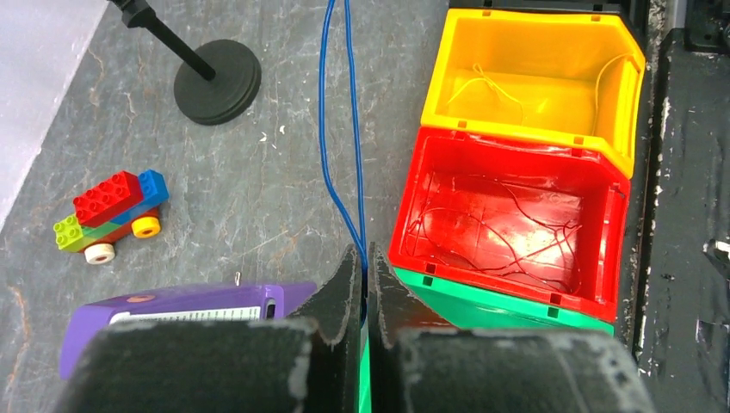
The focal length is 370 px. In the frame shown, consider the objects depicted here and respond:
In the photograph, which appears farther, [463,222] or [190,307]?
[463,222]

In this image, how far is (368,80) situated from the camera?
426mm

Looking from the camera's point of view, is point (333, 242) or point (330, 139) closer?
point (333, 242)

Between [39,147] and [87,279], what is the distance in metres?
0.219

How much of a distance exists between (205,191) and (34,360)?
0.274 metres

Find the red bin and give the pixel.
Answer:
(411, 202)

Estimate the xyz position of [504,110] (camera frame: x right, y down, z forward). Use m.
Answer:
(0.138, -0.099, 0.381)

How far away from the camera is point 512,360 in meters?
0.032

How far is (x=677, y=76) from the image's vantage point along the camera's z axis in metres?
0.356

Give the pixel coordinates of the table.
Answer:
[258, 181]

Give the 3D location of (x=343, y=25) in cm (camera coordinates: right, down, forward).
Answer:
(-3.4, -22.3, 45.4)

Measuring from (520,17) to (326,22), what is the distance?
0.234 metres

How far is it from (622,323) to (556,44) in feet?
0.833

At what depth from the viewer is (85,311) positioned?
197 mm

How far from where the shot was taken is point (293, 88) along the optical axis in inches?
17.51

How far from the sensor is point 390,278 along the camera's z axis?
0.356 feet

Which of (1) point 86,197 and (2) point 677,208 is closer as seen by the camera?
(2) point 677,208

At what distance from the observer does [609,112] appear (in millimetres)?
328

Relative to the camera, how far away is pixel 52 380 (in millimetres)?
411
